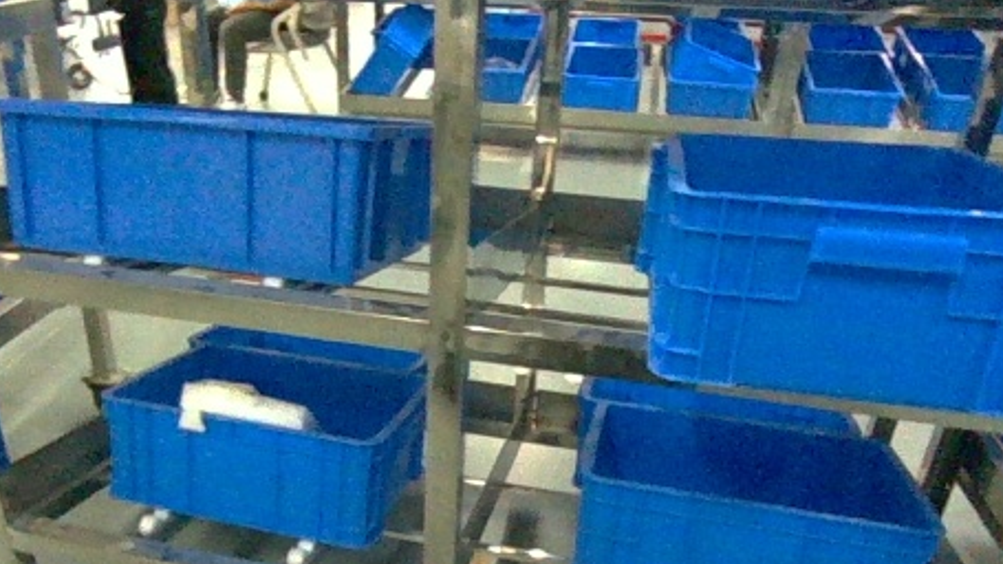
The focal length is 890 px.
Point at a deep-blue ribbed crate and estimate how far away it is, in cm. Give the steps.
Position in the image: (781, 527)
Endpoints: (583, 491), (933, 553)
Span in pixels = sqrt((933 - 583)**2 + (553 - 491)**2) = 355 px
Real span ~ 41.2 cm
Depth = focal length * real span / span in pixels = 890 * 41.2 / 355 = 103.3 cm
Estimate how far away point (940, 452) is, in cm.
154.2
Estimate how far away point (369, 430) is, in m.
1.475
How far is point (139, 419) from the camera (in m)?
1.260
